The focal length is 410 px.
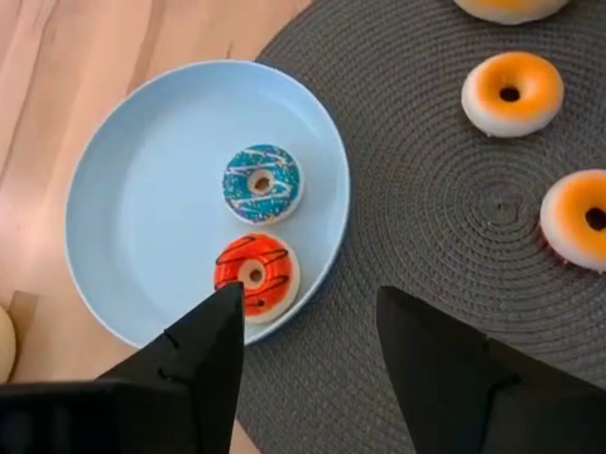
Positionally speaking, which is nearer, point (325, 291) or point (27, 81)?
point (325, 291)

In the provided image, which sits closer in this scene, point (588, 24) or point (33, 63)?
point (588, 24)

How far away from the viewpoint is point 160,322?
0.766 ft

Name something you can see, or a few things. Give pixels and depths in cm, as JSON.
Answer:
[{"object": "light blue plate", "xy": [125, 215], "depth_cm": 26.7}]

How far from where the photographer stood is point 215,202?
25.7 centimetres

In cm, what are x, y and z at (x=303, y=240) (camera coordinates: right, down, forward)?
(0.0, 0.8, 23.7)

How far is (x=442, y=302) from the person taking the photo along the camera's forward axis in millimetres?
220

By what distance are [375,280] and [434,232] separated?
42mm

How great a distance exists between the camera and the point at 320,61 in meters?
0.270

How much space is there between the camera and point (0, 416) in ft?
0.110

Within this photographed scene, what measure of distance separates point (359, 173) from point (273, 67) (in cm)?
9.7

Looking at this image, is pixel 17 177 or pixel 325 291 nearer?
pixel 325 291

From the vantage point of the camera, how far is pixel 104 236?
0.858 feet

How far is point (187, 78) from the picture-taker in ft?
0.882

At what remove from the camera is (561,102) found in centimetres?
22.1

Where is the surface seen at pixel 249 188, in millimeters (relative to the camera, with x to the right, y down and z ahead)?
(-32, -22, 237)

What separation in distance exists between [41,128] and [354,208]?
9.83 inches
